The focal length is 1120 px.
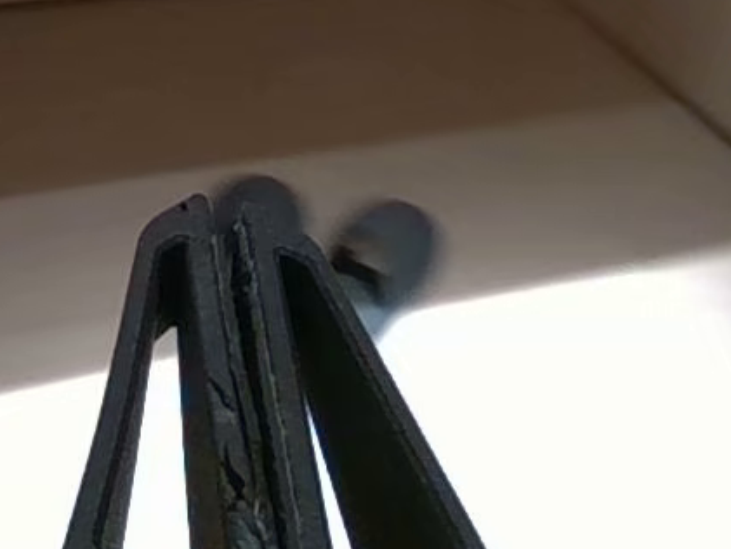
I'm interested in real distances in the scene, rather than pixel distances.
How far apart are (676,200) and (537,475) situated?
46.7 cm

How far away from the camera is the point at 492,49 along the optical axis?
151.4cm

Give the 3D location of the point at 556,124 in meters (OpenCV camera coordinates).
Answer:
(0.218, -0.179, 1.415)

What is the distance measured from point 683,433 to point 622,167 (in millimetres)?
398

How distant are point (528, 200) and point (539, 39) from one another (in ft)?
1.159

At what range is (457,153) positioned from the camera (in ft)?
4.382

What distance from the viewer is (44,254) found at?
1.078m

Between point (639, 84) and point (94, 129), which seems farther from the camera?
point (639, 84)

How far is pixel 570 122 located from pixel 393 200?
1.048 ft

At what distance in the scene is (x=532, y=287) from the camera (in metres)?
1.188

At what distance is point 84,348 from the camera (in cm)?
99.4

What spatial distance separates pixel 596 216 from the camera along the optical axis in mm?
1294

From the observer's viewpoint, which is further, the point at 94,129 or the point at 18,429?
the point at 94,129

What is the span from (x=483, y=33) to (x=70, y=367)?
80.0cm

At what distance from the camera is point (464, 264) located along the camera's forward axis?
3.913ft

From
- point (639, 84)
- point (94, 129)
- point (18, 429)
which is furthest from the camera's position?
point (639, 84)

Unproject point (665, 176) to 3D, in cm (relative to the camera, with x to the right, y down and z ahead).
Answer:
(33.1, -11.2, 137.5)

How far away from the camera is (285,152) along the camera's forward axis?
4.164 ft

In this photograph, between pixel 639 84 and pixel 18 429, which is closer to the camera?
pixel 18 429

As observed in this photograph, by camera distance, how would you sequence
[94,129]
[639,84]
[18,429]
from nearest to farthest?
[18,429], [94,129], [639,84]

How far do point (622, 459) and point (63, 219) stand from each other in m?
0.572

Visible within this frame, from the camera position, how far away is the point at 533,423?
3.439 feet

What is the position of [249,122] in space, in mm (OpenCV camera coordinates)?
(-137, -174, 1295)
